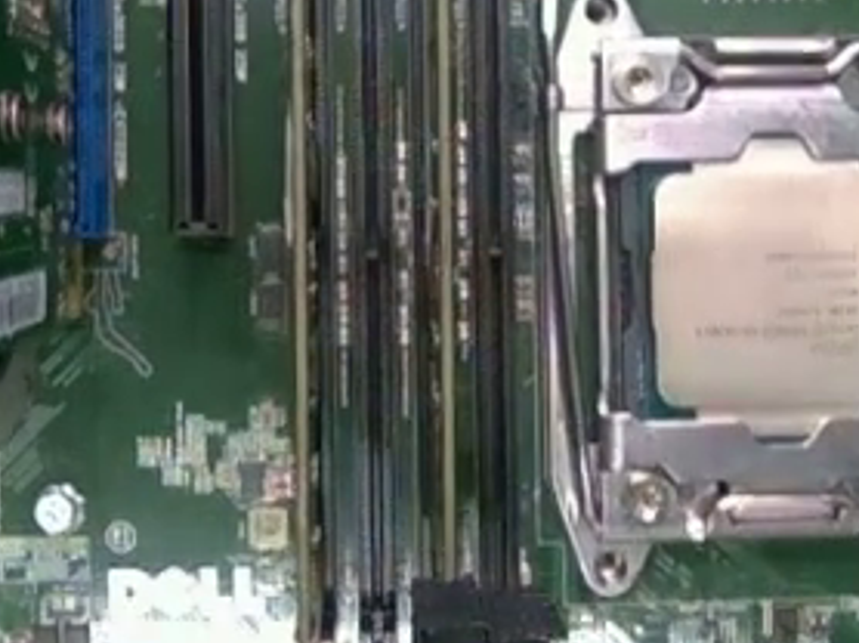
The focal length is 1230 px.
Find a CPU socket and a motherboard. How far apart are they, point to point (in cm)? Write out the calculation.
CPU socket: at (767, 267), depth ~ 20.1 cm
Motherboard: at (227, 41), depth ~ 20.6 cm
Offset across the image ~ 9.7 cm
Depth offset = 20.6 - 20.1 = 0.5 cm
Straight-line distance = sqrt(offset across the image**2 + depth offset**2) = sqrt(9.7**2 + 0.5**2) = 9.7 cm
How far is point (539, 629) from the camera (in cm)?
14.1
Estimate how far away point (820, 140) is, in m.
0.202
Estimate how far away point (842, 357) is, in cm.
20.1
